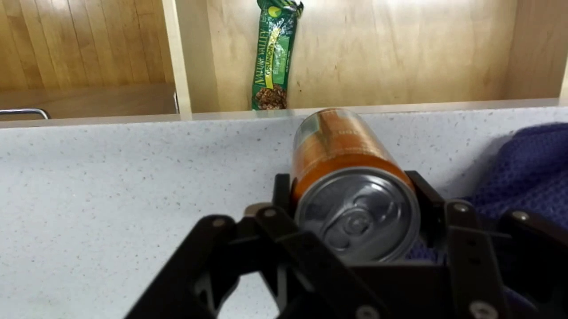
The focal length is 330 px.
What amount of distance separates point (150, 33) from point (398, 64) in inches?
37.59

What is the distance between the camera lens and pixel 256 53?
0.375 m

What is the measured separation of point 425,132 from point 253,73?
0.224 meters

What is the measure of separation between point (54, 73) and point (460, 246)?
56.16 inches

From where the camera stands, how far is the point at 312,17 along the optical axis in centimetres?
37.2

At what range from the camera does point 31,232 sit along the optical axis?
30.8 cm

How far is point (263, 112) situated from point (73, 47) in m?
1.174

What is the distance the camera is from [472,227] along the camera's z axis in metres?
0.113

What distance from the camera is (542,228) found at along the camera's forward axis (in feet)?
0.363

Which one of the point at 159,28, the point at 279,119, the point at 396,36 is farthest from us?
the point at 159,28

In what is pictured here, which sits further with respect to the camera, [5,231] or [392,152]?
[5,231]

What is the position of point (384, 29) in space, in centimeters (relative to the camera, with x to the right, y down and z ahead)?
(11.1, -14.7, 36.9)

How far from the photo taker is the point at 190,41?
13.14 inches

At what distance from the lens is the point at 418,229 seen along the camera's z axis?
0.462 ft

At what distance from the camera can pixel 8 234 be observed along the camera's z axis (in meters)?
0.310

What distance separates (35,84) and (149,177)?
124.9 cm

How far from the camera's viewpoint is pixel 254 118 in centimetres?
25.3

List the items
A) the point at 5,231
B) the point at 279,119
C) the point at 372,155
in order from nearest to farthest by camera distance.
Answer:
1. the point at 372,155
2. the point at 279,119
3. the point at 5,231

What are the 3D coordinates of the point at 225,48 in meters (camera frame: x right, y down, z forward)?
(-0.073, -0.133, 0.390)

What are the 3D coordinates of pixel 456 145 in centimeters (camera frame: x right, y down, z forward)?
(13.1, -1.0, 25.1)

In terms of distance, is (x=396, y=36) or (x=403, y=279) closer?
(x=403, y=279)

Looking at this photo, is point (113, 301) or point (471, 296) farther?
point (113, 301)

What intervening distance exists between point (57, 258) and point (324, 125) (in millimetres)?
301
